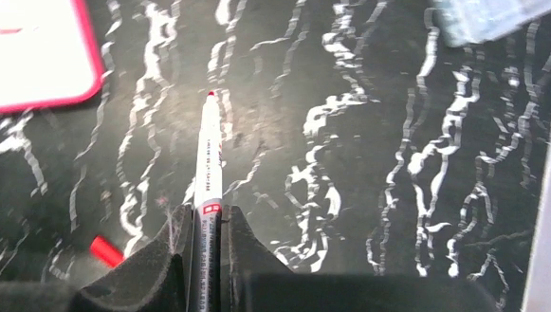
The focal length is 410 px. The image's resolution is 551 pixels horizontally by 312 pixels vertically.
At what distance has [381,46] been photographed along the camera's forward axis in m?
0.395

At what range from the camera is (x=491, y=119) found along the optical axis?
42.4 cm

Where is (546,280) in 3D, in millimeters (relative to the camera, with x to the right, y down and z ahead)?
(271, 125, 439)

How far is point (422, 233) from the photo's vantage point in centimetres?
40.4

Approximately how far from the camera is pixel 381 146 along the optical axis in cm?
39.4

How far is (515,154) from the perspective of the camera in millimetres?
431

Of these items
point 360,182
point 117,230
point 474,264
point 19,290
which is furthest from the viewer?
point 474,264

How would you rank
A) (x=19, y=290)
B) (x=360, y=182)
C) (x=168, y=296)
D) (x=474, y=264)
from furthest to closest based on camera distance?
1. (x=474, y=264)
2. (x=360, y=182)
3. (x=168, y=296)
4. (x=19, y=290)

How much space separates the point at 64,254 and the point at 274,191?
0.610 feet

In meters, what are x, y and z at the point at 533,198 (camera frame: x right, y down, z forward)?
(0.255, 0.043, 0.436)

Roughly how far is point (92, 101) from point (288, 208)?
0.192 metres

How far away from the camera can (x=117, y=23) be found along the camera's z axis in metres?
0.334

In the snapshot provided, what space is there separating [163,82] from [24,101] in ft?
0.359

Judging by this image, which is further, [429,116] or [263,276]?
[429,116]

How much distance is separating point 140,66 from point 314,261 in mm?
229

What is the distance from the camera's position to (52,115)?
1.047 ft

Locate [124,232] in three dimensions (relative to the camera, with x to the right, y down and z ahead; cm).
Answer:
(-12.7, 6.5, 33.3)

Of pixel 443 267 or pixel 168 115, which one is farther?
pixel 443 267

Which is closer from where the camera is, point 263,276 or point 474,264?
point 263,276

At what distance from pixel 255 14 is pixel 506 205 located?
1.002 ft

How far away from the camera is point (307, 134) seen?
37.6 cm

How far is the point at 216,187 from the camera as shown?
0.492 ft

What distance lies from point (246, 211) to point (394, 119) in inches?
6.44
